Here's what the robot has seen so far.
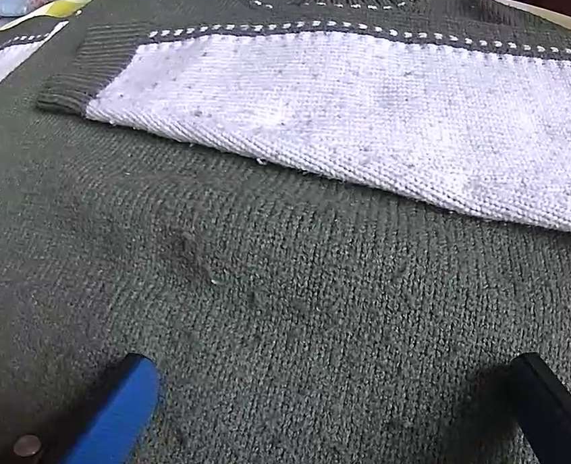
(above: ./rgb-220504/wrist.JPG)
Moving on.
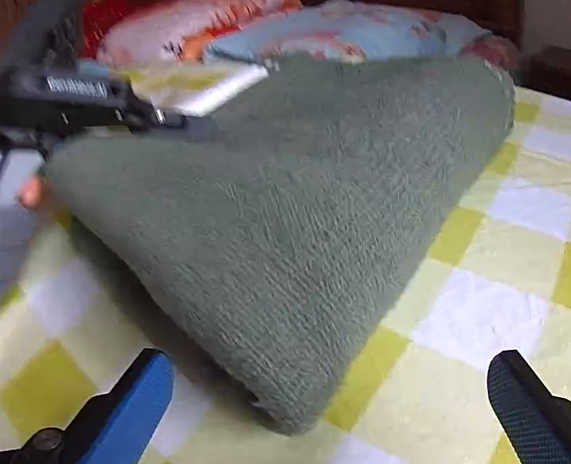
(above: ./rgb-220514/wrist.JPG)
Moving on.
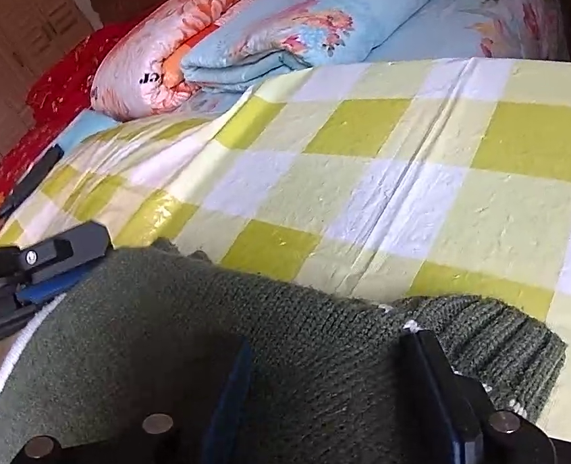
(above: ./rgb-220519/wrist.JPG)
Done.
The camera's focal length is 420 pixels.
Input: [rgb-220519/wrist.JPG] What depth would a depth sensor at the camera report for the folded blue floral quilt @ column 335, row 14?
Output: 68.7 centimetres, roughly.
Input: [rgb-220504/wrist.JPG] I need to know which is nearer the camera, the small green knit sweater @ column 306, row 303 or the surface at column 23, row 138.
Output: The small green knit sweater @ column 306, row 303 is closer to the camera.
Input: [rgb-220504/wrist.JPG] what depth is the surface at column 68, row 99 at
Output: It's 19.1 centimetres away.
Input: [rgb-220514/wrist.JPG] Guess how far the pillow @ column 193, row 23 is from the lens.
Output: About 115.7 centimetres from the camera.
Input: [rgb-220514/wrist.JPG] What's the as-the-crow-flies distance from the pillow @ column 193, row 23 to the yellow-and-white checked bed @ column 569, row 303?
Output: Roughly 127.3 centimetres in a straight line.
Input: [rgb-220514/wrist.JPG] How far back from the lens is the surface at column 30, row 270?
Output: Somewhere near 27.3 centimetres.
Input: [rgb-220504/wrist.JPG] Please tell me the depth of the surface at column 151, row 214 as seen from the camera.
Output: Somewhere near 14.6 centimetres.
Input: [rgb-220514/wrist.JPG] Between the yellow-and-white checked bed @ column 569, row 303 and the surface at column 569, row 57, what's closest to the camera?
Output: Closer: the yellow-and-white checked bed @ column 569, row 303
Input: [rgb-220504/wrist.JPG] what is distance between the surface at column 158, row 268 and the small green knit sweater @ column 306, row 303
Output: My estimate is 5.1 centimetres.
